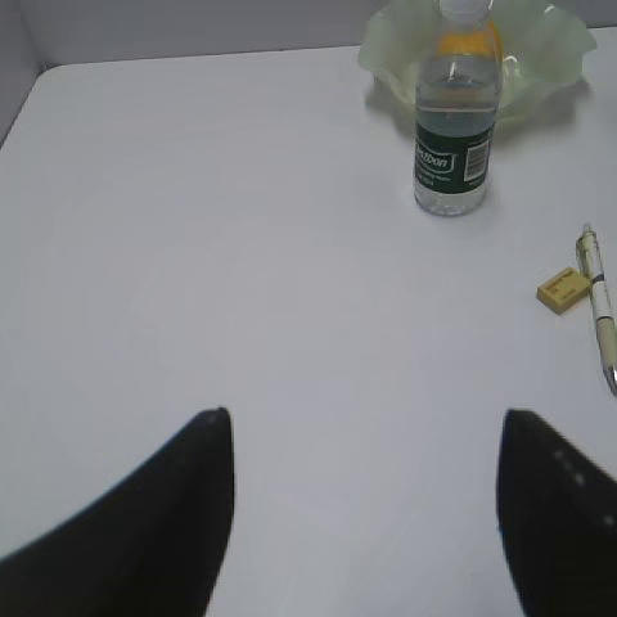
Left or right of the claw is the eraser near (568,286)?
Right, that's it.

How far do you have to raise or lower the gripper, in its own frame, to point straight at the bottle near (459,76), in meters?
Move the gripper 0.051 meters up.

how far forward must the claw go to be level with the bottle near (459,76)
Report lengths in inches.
About 13.8 inches along the axis.

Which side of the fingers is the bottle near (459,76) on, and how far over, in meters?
Best guess: 0.070 meters right.

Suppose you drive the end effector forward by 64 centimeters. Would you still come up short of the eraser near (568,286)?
nope

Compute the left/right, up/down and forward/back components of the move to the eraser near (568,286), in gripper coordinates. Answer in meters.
The gripper should go 0.147 meters right, 0.084 meters down and 0.310 meters forward.

